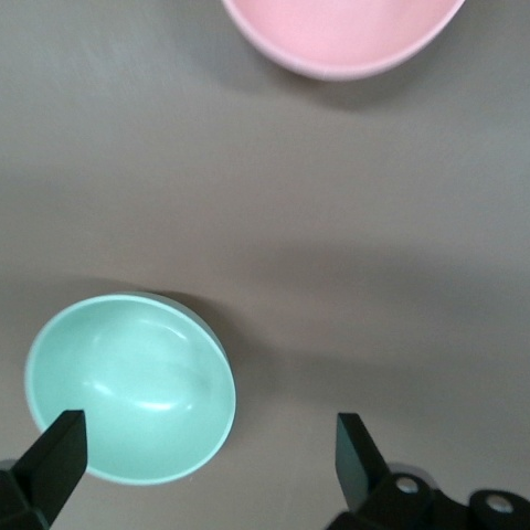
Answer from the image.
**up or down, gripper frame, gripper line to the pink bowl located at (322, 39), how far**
0.183 m up.

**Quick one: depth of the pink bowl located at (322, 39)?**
0.251 m.

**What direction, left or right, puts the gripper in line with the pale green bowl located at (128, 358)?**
Left.

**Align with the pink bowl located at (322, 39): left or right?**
Right.

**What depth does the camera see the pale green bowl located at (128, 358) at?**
0.315 m.

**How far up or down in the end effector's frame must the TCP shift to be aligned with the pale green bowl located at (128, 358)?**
0.025 m down.

